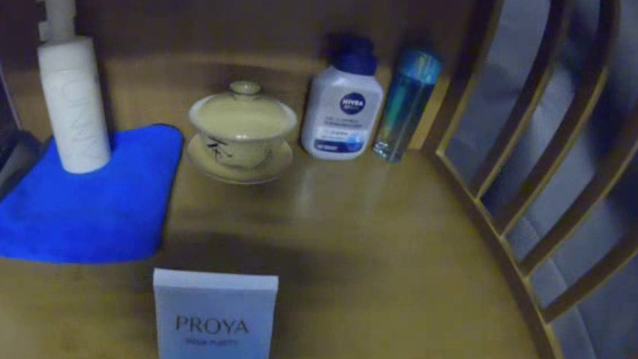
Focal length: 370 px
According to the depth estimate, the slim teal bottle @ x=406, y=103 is 13.1 in from the camera.
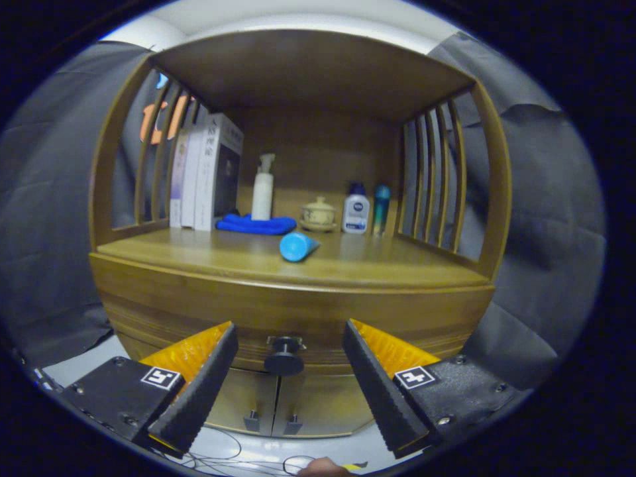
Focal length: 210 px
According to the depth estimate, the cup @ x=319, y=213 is 17.5 in from the camera.
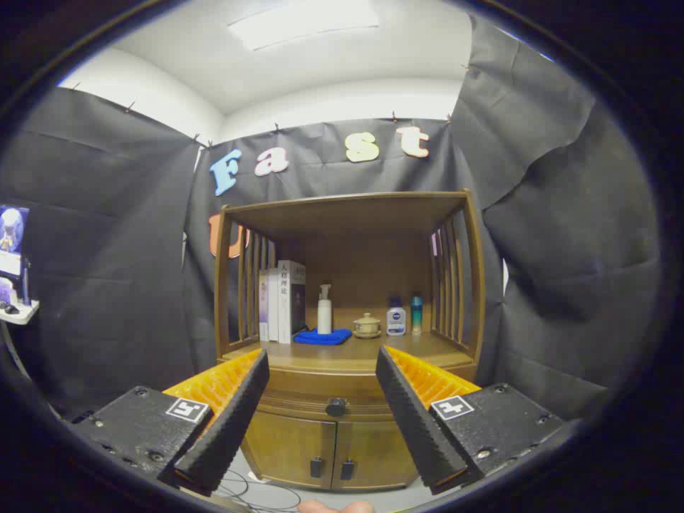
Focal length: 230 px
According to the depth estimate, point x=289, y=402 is 14.0 in from the camera.
